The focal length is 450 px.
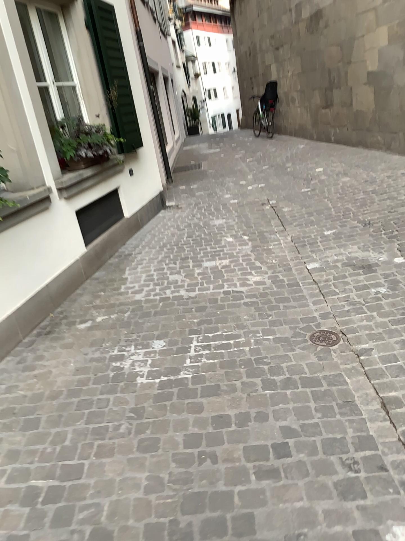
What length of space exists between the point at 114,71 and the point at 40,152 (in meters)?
1.88

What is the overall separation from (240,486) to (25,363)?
5.31ft

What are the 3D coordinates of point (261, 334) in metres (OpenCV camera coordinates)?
(0.36, 0.40, 2.75)

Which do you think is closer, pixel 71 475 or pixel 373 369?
pixel 71 475

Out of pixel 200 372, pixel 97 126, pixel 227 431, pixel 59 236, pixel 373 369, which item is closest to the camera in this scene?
pixel 227 431

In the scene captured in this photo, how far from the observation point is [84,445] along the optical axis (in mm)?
2012

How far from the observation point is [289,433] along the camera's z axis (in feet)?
6.39

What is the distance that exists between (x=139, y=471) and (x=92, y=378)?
2.58 feet

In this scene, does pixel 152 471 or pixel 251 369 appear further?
pixel 251 369

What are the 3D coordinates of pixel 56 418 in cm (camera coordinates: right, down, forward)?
(-72, 74, 221)

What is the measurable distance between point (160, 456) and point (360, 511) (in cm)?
81

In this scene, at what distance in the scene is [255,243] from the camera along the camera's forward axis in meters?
4.32

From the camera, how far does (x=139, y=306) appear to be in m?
3.32

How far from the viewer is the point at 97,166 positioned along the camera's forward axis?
4.30 m

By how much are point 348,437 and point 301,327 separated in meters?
0.94

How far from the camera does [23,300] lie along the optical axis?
3.10 meters

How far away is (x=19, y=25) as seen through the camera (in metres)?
3.43

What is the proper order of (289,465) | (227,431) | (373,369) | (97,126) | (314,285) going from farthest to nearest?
(97,126) > (314,285) > (373,369) > (227,431) > (289,465)

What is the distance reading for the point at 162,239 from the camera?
4812 mm

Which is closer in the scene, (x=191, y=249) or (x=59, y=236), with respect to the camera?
(x=59, y=236)

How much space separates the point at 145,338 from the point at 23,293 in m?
0.96

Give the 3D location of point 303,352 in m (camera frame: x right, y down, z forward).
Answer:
(0.57, 0.47, 2.51)

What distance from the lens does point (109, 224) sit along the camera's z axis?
4.66 meters
